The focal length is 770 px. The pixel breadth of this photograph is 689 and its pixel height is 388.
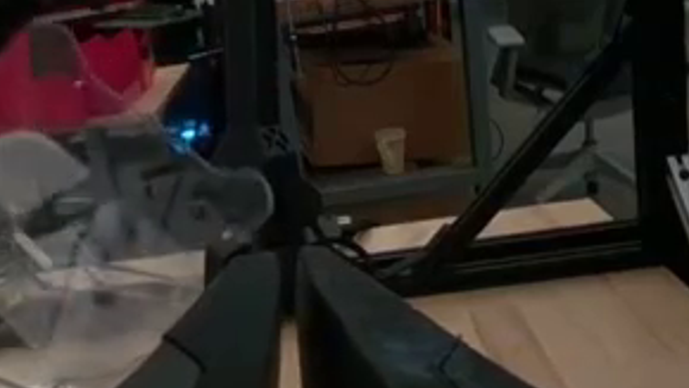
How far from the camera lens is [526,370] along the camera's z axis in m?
0.656

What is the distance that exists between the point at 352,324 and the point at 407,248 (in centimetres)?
79.3

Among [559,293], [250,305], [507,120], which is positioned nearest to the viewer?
[250,305]

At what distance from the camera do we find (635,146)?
76.7cm

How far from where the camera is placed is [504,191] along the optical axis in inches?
30.13

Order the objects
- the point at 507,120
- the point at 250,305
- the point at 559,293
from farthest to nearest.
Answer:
the point at 507,120 → the point at 559,293 → the point at 250,305

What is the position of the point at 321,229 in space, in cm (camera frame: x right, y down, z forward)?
(-2.7, 3.8, 83.8)

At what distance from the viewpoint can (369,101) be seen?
2.529m

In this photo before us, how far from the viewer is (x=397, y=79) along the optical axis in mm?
2518

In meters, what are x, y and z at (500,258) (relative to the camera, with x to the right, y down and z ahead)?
(0.153, 0.064, 0.813)

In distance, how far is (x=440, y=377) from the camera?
7.1cm

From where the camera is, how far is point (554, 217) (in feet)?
3.006

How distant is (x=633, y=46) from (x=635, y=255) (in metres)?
0.207

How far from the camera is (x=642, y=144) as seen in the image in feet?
2.492

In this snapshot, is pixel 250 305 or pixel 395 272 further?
pixel 395 272

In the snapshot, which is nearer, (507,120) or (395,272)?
(395,272)

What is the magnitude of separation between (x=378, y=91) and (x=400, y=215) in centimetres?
40.4

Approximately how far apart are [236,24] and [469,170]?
187.4 cm

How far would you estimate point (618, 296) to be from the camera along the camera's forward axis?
75.2 centimetres

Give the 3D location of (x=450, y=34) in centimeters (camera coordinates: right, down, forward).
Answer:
(35.1, -54.4, 267.5)

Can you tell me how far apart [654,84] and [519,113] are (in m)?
2.419

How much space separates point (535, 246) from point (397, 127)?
171.8 centimetres

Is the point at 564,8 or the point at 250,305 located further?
the point at 564,8
